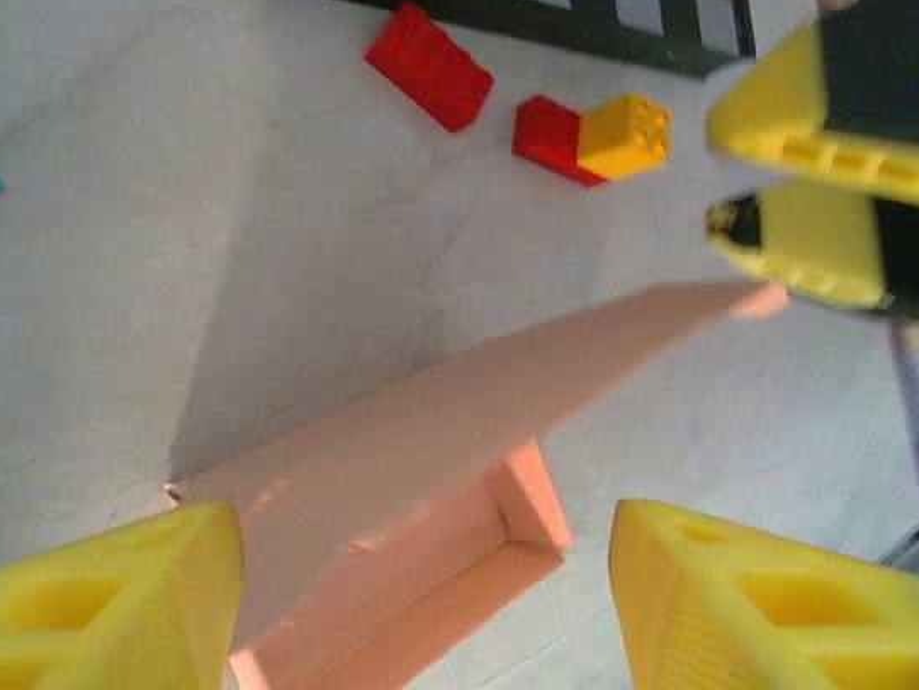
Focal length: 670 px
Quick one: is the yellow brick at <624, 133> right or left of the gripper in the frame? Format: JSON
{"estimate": "right"}
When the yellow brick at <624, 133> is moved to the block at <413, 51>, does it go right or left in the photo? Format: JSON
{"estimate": "left"}
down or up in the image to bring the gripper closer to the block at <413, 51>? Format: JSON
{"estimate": "up"}
